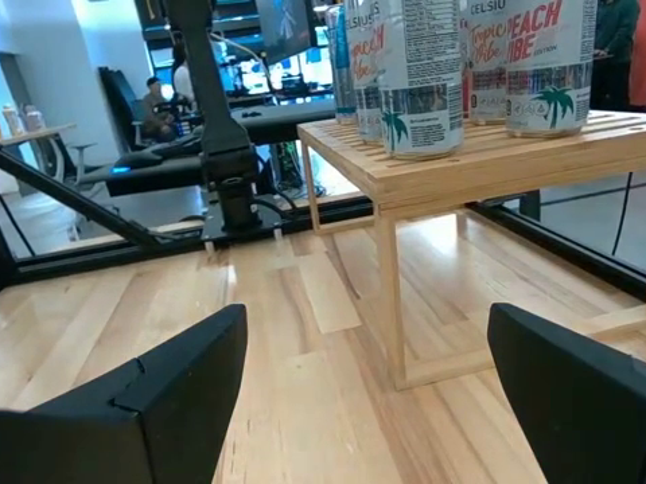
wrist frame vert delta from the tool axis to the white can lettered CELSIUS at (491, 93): Up: 46 mm
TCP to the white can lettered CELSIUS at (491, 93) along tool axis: 313 mm
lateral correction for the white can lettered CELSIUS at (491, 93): Right
